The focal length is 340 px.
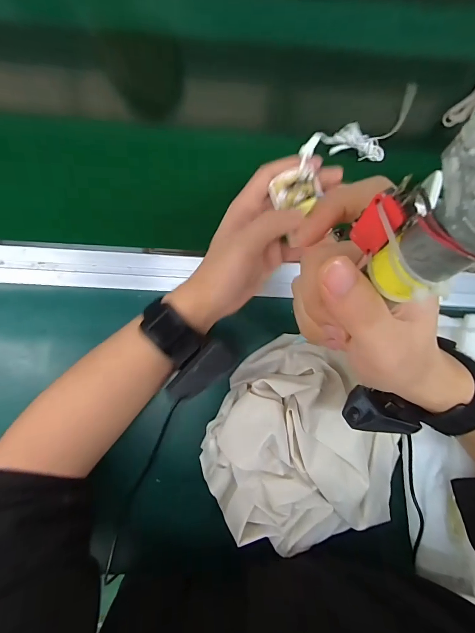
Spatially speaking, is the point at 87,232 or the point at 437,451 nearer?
the point at 437,451

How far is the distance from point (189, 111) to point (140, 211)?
0.975 ft

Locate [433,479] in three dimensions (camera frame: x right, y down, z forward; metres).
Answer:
(0.200, 0.167, 0.345)

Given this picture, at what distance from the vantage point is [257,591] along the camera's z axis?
0.319 meters

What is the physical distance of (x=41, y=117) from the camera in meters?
0.711

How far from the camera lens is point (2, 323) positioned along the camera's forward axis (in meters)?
0.354

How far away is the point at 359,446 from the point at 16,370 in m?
0.366

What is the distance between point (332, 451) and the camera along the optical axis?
0.335 metres

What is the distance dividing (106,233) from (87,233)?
0.048 meters

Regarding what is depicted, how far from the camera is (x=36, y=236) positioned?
753mm

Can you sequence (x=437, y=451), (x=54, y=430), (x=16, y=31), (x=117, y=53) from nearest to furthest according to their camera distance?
(x=54, y=430), (x=437, y=451), (x=16, y=31), (x=117, y=53)

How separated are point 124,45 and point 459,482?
1021 millimetres

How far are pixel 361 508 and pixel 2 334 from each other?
0.416 meters

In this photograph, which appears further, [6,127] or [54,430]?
[6,127]

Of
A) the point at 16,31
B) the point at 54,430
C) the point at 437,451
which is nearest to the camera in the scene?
the point at 54,430

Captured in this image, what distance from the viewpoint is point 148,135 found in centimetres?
86.3

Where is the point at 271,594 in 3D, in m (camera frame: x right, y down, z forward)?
(0.032, 0.262, 0.318)

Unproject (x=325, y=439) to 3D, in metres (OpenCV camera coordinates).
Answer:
(0.089, 0.124, 0.339)

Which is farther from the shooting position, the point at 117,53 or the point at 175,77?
the point at 175,77

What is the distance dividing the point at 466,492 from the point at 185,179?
0.916 m

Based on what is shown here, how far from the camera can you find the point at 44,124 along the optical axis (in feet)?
2.355

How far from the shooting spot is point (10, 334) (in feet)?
1.163

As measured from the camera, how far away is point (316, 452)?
1.098ft
